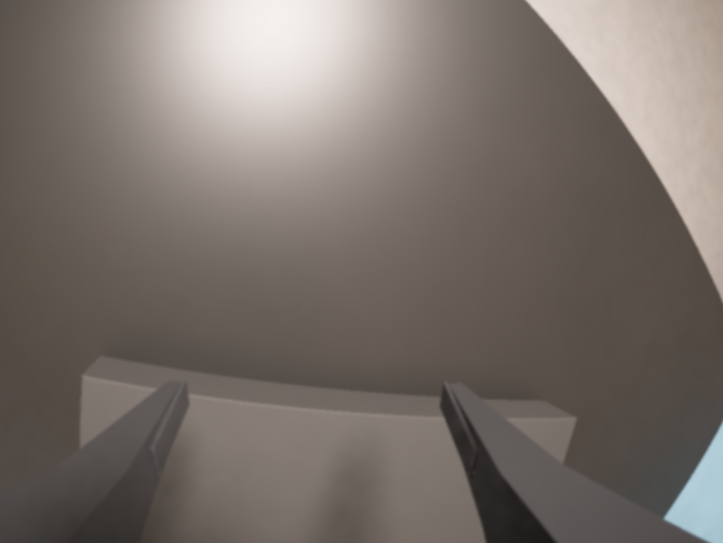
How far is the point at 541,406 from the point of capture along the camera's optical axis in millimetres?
251

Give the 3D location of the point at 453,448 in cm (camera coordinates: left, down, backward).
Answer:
(-4.5, 8.5, -21.0)

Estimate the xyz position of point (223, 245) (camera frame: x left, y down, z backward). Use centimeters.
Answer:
(6.2, -1.2, -20.3)

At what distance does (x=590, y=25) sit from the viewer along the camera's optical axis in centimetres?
115.4

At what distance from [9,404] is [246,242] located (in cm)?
14.8

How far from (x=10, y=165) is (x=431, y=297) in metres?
0.219

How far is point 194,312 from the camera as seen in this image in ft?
0.662

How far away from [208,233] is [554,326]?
20.1 centimetres

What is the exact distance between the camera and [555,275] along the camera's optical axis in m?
0.259

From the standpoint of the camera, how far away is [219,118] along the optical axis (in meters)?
0.197

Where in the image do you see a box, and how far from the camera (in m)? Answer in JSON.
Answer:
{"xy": [307, 488], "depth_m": 0.190}

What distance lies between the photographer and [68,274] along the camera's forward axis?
183 mm

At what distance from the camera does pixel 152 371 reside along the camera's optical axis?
0.188 metres

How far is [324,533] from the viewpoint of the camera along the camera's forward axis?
0.195 metres

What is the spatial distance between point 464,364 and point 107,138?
21.3cm
